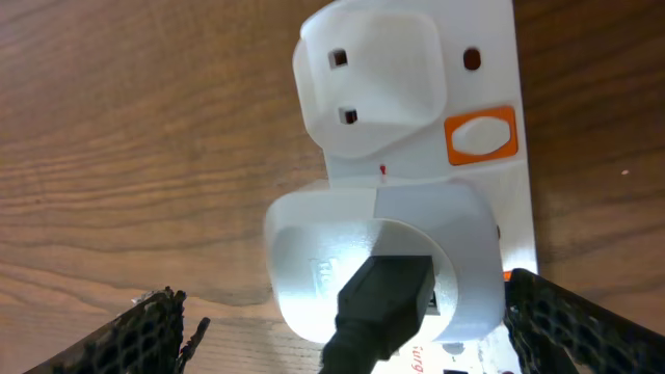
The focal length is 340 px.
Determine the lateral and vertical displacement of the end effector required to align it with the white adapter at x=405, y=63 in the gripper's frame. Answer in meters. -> right 0.023 m and up 0.062 m
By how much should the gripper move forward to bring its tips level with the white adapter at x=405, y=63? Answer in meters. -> about 0.037 m
